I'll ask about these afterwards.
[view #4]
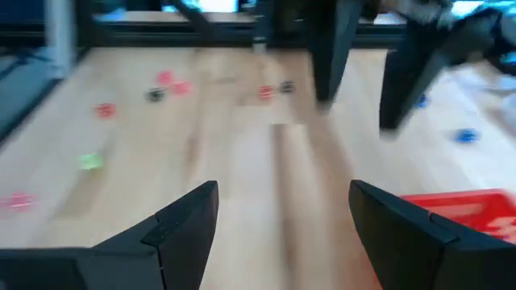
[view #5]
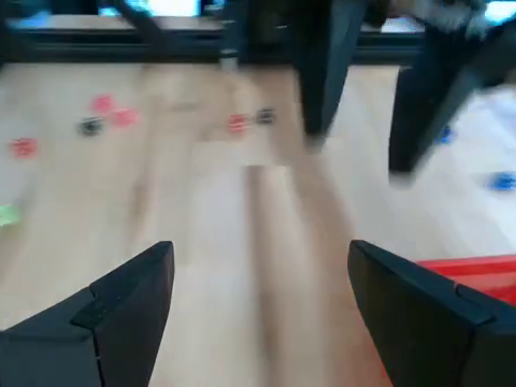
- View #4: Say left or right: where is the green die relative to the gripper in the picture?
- Left.
